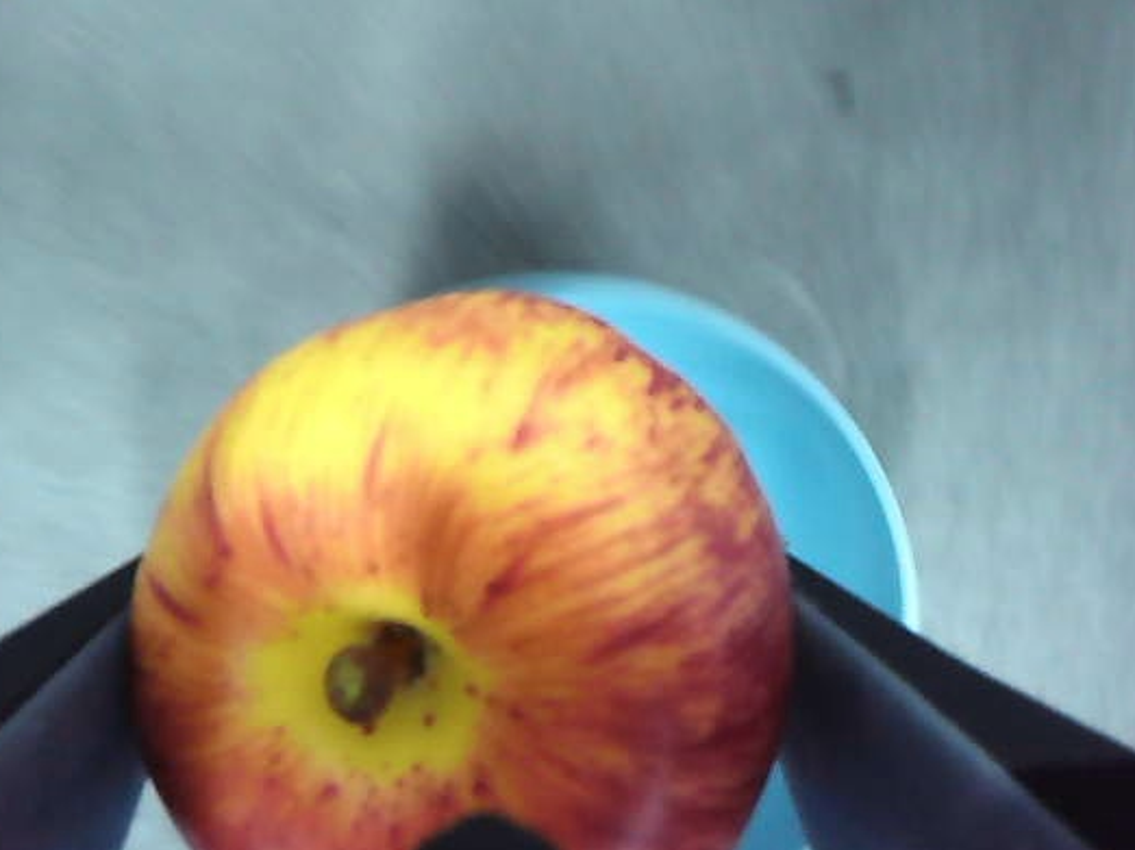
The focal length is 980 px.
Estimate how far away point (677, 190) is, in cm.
22.3
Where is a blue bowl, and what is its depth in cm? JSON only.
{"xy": [803, 431], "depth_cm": 18.0}
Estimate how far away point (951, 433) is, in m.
0.22
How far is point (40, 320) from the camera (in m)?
0.23
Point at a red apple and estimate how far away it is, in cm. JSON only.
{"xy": [466, 607], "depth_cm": 8.3}
